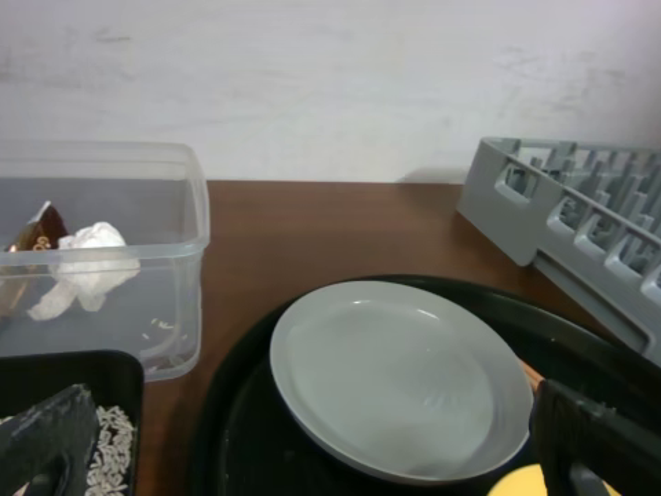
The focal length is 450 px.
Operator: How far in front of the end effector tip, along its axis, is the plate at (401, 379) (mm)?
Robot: 190
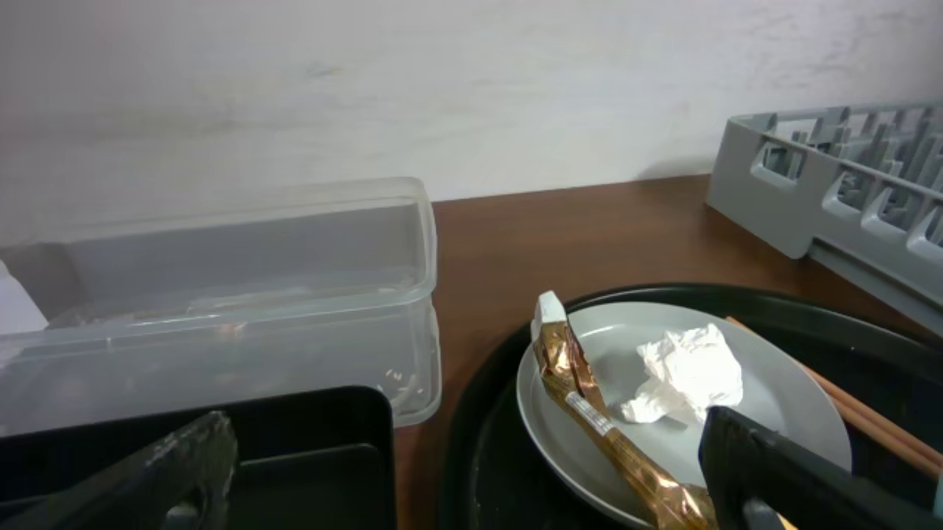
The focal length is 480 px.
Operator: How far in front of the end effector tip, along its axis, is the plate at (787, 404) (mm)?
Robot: 164
